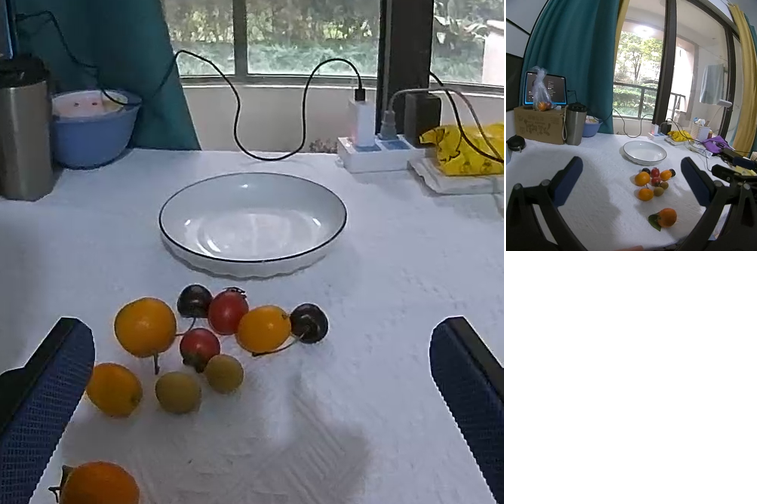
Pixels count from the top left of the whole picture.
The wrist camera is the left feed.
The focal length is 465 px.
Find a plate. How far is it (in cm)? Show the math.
Location: (252, 218)
Edges: (160, 229), (347, 221)
Size in the image = sqrt((347 - 160)^2 + (229 - 221)^2) = 187 px
Real size: about 17.6 cm
Depth = focal length * real size / size in the image = 465 * 17.6 / 187 = 43.8 cm
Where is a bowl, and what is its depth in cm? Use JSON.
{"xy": [93, 128], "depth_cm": 56.5}
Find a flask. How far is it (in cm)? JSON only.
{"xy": [17, 128], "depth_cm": 47.5}
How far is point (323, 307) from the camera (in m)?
0.36
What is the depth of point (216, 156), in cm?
65.5
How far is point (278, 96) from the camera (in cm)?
207.5
